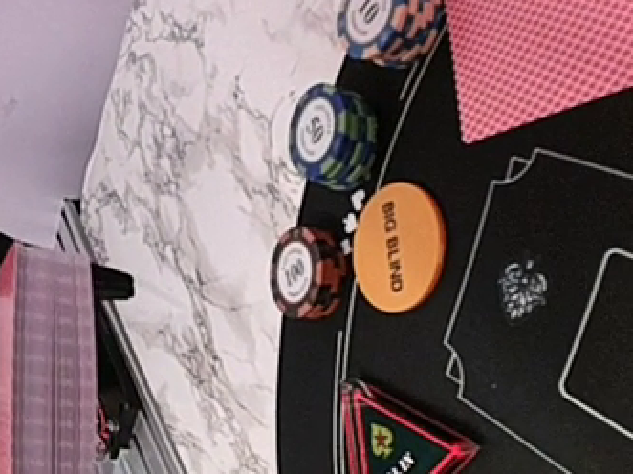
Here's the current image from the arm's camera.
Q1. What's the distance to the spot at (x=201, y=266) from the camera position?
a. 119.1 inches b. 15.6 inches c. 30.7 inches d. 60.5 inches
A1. b

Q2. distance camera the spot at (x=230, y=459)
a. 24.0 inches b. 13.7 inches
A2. b

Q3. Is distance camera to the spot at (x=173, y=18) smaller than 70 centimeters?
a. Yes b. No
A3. a

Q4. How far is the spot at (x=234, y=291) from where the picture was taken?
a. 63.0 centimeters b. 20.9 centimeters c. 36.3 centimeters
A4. c

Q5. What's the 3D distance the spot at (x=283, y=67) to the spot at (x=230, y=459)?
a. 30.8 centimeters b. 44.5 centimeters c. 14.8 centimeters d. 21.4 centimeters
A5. d

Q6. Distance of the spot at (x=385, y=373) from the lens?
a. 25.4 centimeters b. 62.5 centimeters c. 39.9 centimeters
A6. a

